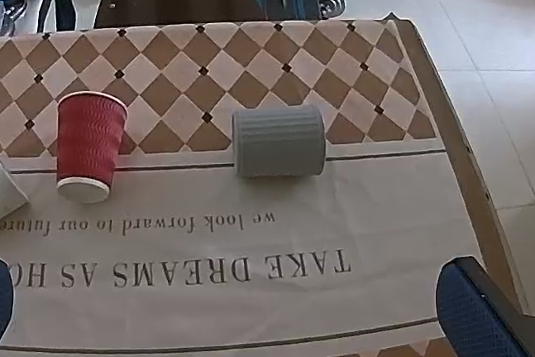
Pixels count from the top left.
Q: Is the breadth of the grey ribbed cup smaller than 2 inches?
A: no
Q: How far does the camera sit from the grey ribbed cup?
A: 22.6 inches
